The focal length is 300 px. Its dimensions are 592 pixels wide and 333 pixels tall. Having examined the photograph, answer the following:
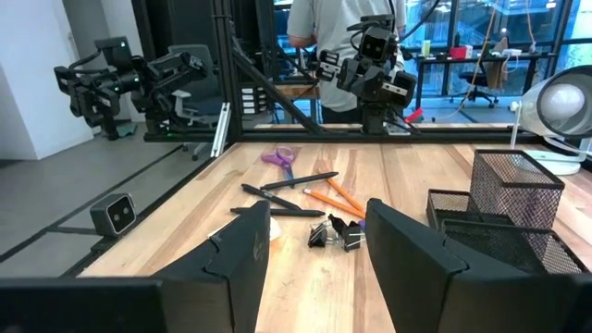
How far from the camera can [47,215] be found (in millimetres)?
2160

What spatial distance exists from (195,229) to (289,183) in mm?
180

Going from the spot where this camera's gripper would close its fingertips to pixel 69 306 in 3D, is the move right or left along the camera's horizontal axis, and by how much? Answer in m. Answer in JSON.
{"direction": "left", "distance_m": 0.038}

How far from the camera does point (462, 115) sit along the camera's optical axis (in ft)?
11.164

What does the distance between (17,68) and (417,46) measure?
4.368 m

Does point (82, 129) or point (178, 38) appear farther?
point (82, 129)

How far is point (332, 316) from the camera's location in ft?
0.913

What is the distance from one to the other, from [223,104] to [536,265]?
2.183 feet

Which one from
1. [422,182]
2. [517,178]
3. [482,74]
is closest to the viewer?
[517,178]

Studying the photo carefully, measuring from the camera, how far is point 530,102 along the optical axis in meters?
0.505

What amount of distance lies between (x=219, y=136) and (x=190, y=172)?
13.6 centimetres

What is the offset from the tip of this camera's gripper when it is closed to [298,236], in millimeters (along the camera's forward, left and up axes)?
(287, 5, -74)

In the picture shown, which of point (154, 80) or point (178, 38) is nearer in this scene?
point (154, 80)

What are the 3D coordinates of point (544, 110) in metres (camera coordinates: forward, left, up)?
(0.484, -0.406, 0.090)

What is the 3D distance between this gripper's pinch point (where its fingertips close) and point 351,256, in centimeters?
26.5

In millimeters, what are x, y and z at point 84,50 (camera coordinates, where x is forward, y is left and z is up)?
(3691, 2593, 1430)

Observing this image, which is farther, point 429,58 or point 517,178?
point 429,58

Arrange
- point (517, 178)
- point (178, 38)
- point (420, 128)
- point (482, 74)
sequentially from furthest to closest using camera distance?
1. point (482, 74)
2. point (178, 38)
3. point (420, 128)
4. point (517, 178)

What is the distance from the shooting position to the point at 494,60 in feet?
11.321

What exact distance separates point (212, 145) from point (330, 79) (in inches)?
14.18

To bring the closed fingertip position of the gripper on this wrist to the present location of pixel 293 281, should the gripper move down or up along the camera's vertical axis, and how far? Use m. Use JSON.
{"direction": "down", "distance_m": 0.106}

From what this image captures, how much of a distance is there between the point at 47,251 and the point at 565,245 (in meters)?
2.314

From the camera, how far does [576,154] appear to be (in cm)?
53.9

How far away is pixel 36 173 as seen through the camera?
115.71 inches

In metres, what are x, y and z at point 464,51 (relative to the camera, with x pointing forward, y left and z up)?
(3.471, -1.982, 1.332)

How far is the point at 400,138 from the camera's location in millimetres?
705

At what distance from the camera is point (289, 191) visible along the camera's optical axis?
0.517m
